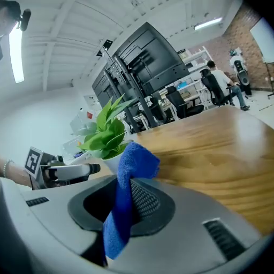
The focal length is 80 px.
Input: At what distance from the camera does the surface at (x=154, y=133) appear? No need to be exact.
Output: 48 cm
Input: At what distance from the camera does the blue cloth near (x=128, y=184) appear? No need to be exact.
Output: 9 cm
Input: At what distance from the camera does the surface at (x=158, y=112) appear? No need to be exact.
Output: 174 cm
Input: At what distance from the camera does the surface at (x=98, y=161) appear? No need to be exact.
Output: 45 cm
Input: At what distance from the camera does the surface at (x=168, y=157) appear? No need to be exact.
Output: 22 cm
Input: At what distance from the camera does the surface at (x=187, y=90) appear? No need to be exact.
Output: 255 cm
